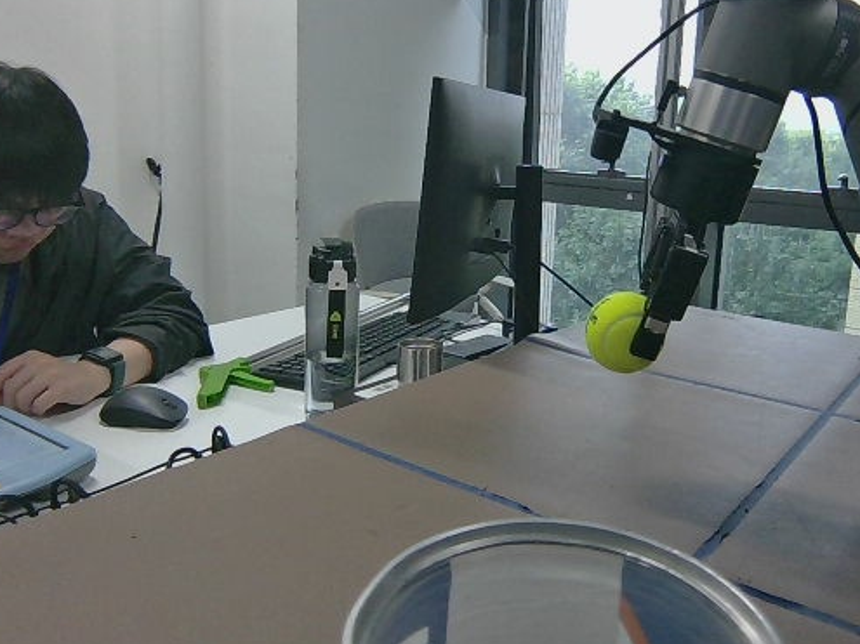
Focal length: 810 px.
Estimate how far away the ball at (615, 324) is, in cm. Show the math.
Real span: about 6.1 cm
Endpoints: (613, 294), (620, 372)
Apparent span = sqrt((620 - 613)^2 + (372 - 294)^2) = 78 px
Depth = focal length * real span / apparent span = 810 * 6.1 / 78 = 63.3 cm
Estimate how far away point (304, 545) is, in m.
0.559
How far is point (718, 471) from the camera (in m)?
0.716
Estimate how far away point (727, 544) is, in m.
0.588
